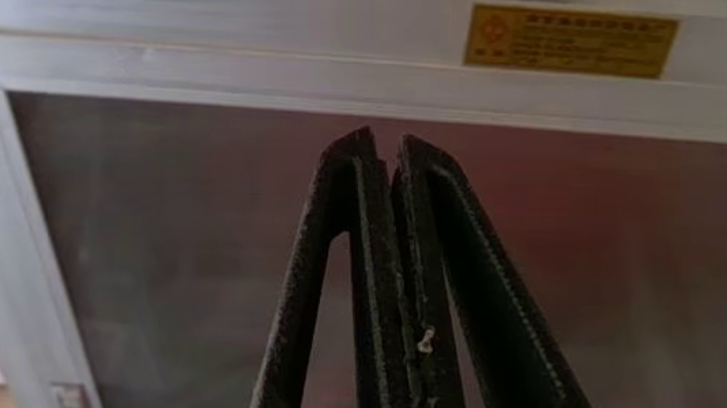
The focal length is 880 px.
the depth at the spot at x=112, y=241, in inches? Roughly 21.3 in
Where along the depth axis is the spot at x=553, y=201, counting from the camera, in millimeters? Roughly 491 mm
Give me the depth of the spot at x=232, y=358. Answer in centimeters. Roughly 62.9 cm
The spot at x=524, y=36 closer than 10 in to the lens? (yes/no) No
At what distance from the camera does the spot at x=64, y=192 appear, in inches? Roughly 20.2 in
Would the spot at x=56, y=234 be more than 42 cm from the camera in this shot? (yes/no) Yes
